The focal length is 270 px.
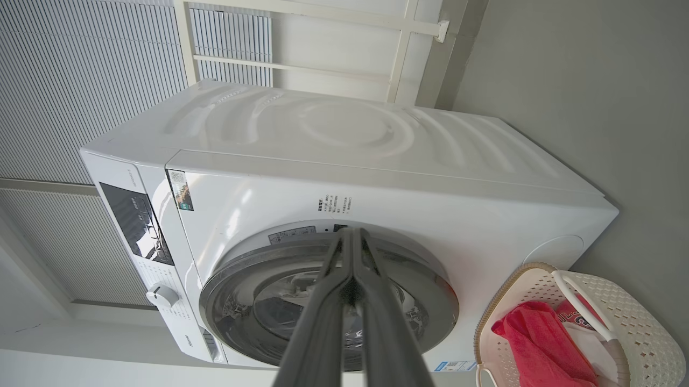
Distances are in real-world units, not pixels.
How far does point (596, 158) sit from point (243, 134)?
644mm

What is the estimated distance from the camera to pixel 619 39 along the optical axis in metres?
0.431

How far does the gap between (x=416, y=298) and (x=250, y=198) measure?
12.47 inches

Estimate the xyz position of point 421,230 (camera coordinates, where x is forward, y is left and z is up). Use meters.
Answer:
(0.413, -0.121, -0.025)

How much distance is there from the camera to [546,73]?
0.605m

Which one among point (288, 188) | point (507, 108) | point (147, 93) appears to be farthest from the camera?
point (147, 93)

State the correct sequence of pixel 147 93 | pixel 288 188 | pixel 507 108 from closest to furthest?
pixel 288 188 → pixel 507 108 → pixel 147 93

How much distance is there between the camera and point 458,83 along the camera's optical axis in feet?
3.404

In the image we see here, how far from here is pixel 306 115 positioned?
22.25 inches

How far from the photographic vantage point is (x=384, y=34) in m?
1.094

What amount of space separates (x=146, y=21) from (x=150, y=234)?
1058 mm

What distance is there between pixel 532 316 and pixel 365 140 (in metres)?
0.434

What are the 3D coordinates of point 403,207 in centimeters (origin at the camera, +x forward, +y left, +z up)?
(38.6, -8.7, 1.2)

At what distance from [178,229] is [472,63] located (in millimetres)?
1067

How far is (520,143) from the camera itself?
607 mm

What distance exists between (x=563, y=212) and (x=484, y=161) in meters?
0.154

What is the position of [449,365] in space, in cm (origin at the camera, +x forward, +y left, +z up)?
(67.8, -27.4, -39.3)

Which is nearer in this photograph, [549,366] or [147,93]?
[549,366]

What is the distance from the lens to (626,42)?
1.375 feet

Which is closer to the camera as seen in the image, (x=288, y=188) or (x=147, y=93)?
(x=288, y=188)

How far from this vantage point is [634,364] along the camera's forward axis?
0.892 ft

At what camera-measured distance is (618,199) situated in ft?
1.399

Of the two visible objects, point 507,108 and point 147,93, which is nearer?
point 507,108
